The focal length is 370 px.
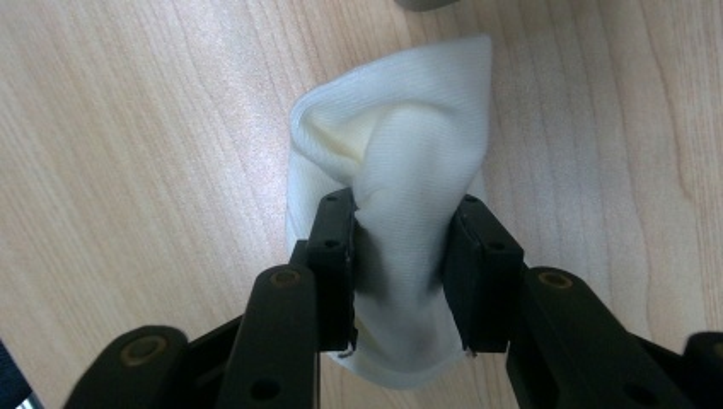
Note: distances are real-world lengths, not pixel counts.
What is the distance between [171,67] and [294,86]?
0.039 m

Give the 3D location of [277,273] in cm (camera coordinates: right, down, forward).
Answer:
(-1.7, 1.4, 7.3)

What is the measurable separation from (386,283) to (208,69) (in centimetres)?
8.6

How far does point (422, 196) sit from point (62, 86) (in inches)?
4.76

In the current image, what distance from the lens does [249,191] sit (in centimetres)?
12.6

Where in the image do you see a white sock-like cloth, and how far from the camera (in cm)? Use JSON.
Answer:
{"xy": [401, 135], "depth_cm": 8.4}

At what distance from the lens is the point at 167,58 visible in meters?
0.116

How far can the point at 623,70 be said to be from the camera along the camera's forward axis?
0.374 ft

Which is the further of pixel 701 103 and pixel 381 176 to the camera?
pixel 701 103

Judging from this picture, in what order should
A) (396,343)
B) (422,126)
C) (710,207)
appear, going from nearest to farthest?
(422,126)
(396,343)
(710,207)

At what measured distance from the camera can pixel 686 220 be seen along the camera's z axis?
0.125 metres

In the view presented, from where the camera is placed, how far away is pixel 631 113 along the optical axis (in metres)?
0.117

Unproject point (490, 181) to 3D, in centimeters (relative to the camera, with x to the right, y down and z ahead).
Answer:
(4.3, -0.8, 12.4)

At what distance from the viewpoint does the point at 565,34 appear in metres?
0.112

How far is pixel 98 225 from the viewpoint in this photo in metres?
0.130

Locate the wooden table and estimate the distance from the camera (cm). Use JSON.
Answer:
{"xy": [128, 128], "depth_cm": 12.2}

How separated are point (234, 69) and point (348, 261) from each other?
0.251ft

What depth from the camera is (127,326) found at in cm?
14.0

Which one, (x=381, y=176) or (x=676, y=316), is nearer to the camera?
(x=381, y=176)
